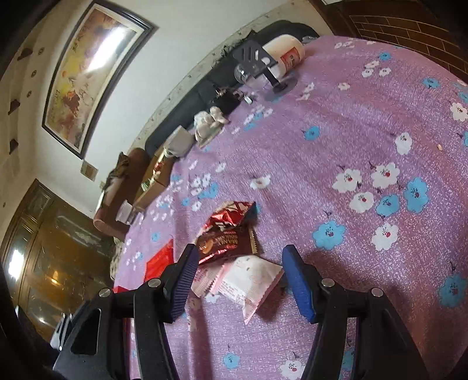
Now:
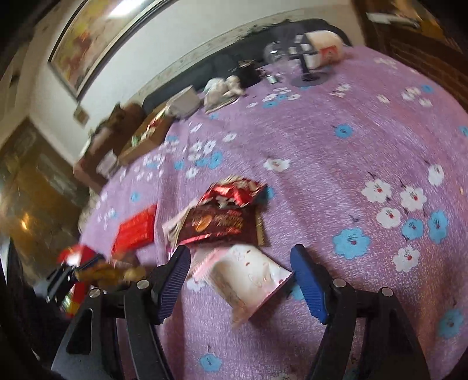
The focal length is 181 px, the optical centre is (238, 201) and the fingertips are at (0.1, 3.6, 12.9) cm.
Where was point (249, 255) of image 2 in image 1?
[249, 262]
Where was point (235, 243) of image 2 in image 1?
[236, 256]
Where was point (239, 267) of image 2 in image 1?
[242, 273]
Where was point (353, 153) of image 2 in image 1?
[322, 152]
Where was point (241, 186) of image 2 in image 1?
[233, 209]
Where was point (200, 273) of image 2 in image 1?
[215, 287]
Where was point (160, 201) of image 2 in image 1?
[175, 236]
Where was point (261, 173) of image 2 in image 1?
[249, 193]
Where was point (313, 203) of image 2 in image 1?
[292, 208]
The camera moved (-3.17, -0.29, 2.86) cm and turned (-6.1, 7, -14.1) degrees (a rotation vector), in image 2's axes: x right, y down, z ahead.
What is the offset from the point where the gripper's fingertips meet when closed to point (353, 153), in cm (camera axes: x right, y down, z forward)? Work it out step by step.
In image 1: (322, 152)
Lens distortion: too large to triangulate
Estimated depth ~ 14.2 cm
Right of the camera ~ 10.9 cm
Down from the camera ~ -4.6 cm
From the fingertips = (right, down, depth) - fingertips = (10.9, -4.6, 14.2) - (0.1, 3.6, 12.9) = (10.8, -8.2, 1.3) cm
Would closing now pinch that exact spot? no
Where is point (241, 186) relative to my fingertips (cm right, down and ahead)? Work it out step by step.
In image 1: (233, 209)
Lens distortion: small
Without the rotation = (233, 209) rotated by (6.1, -7, 14.1) degrees = (211, 186)
Disparity in x = 211 - 241 = -30 px
Pixels from centre = 211 - 238 = -27 px
Depth = (focal length * move right - pixels from centre * move ahead) / disparity = (181 * (-3.17) - (-27) * 2.86) / (-30) = (-573.77 - (-77.22)) / (-30) = -496.55 / (-30) = 16.6 cm
Right of the camera = (x - centre x) * depth / focal length = (241 - 238) * 16.6 / 181 = 0.3 cm
Down from the camera = (y - centre y) * depth / focal length = (186 - 201) * 16.6 / 181 = -1.4 cm
From the fingertips = (right, down, depth) - fingertips = (0.3, -1.4, 16.6) - (0.1, 3.6, 12.9) = (0.2, -5.0, 3.7) cm
Would closing now pinch that exact spot? no
